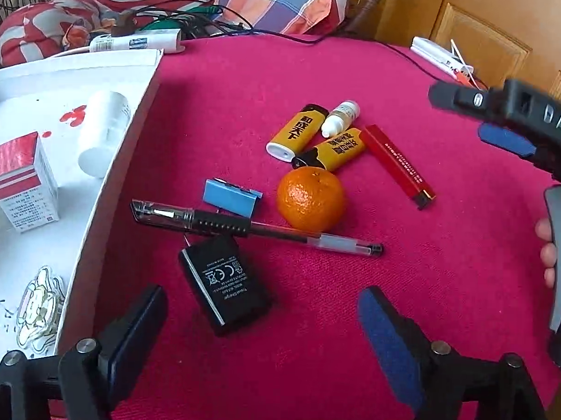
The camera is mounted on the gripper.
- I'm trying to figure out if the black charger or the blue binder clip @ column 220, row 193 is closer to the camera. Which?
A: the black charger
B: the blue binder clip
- A
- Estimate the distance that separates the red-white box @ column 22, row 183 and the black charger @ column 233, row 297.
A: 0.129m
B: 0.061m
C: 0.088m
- A
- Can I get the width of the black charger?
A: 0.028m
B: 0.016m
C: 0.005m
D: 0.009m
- A
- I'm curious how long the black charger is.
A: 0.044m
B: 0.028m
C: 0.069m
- A
